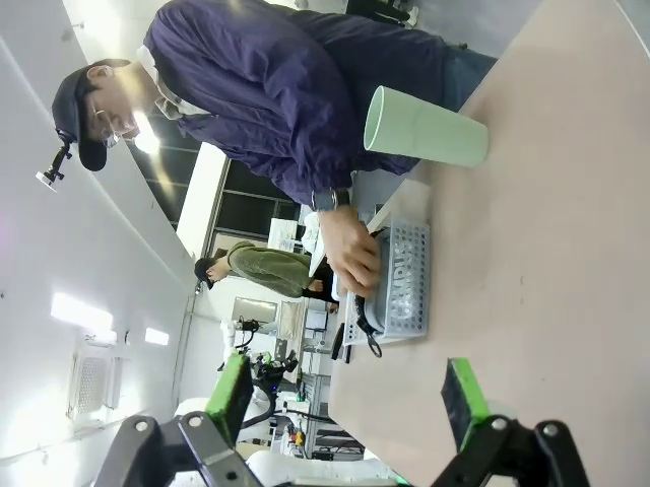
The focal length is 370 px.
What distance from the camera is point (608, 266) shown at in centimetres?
23.7

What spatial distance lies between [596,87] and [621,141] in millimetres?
63

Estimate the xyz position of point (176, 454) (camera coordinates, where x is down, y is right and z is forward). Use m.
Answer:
(0.058, -0.042, 0.092)

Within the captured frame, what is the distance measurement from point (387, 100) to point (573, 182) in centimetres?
21.9

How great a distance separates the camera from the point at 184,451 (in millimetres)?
93

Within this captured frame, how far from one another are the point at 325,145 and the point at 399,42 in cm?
24.5

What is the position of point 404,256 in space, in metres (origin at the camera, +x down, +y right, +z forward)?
(0.002, 0.134, 0.573)

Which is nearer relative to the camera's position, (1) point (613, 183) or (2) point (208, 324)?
(1) point (613, 183)

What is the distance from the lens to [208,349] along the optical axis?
543.2cm

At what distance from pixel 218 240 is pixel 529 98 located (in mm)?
5159

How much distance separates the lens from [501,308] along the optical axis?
0.39 metres

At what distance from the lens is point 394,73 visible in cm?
58.5

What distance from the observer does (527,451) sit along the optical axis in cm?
8.2

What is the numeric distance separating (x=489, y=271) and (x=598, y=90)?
0.840 feet

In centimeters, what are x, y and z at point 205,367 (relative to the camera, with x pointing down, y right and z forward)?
(175.9, -177.5, 542.6)

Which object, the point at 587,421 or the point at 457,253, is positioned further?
the point at 457,253

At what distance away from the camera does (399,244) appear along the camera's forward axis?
1.887 feet

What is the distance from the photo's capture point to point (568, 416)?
24.7 cm

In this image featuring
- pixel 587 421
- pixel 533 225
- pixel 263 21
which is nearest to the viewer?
pixel 587 421

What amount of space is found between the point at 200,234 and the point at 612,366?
17.182ft

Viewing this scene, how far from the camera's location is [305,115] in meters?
0.55

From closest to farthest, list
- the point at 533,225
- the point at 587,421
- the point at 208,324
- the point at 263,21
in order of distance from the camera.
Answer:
the point at 587,421 < the point at 533,225 < the point at 263,21 < the point at 208,324

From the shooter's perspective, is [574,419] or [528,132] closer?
[574,419]
